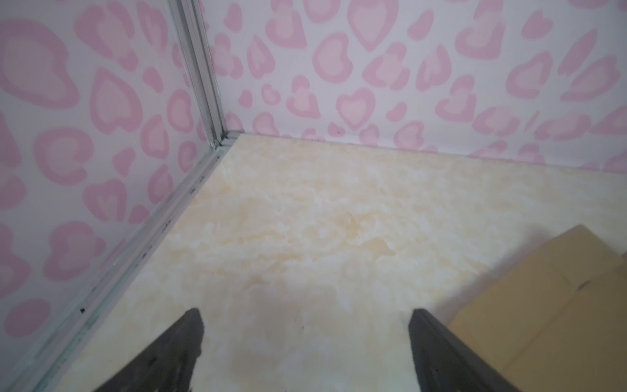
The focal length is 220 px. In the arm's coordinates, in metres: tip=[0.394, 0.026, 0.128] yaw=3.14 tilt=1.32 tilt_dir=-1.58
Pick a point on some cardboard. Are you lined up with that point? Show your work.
Cardboard: pixel (543, 325)
Spot straight below the gripper: (303, 385)
Gap right in the image ≈ 0.233 m
Gap up in the image ≈ 0.042 m
Image right, in the arm's axes = (cos(yaw), sin(yaw)) = (cos(3.14), sin(3.14)) = (-1.000, 0.002)
Image up, in the arm's axes = (-sin(yaw), cos(yaw)) = (-0.002, -1.000)
Move = gap right * image right + gap up * image up = 0.233 * (-1.000, 0.002) + 0.042 * (-0.002, -1.000) = (-0.233, -0.042) m
Target = tip + move = (0.394, 0.026) + (-0.233, -0.042) = (0.161, -0.016) m
Length of the move = sqrt((-0.233)^2 + (-0.042)^2) = 0.237 m
Lined up (within 0.02 m)? 0.237 >= 0.02, so no
